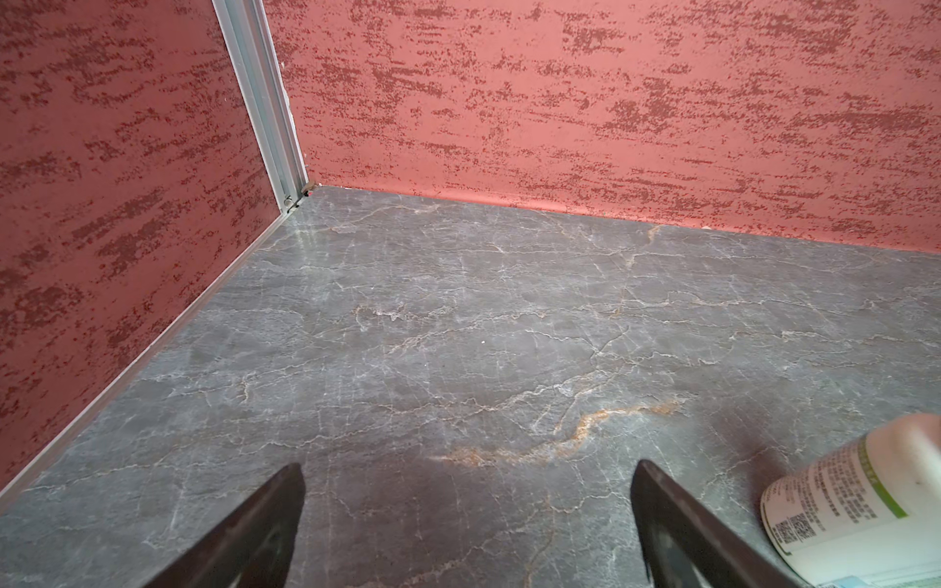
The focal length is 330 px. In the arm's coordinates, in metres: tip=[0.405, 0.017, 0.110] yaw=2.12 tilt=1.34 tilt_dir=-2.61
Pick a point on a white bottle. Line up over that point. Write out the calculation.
White bottle: pixel (851, 517)
Going straight down, the gripper lands at: (452, 579)
Error right in the image: about 0.165 m
Error up in the image: about 0.008 m
Image right, in the arm's axes = (cos(yaw), sin(yaw)) = (cos(2.12), sin(2.12)) = (-0.522, 0.853)
Image up, in the arm's axes = (-sin(yaw), cos(yaw)) = (-0.853, -0.522)
Move = error right * image right + error up * image up = 0.165 * (-0.522, 0.853) + 0.008 * (-0.853, -0.522) = (-0.093, 0.137) m
New position = tip + move = (0.405, 0.017) + (-0.093, 0.137) = (0.312, 0.154) m
Distance to move = sqrt((-0.093)^2 + 0.137^2) = 0.166 m
Lined up already (within 0.02 m)? 0.166 >= 0.02, so no
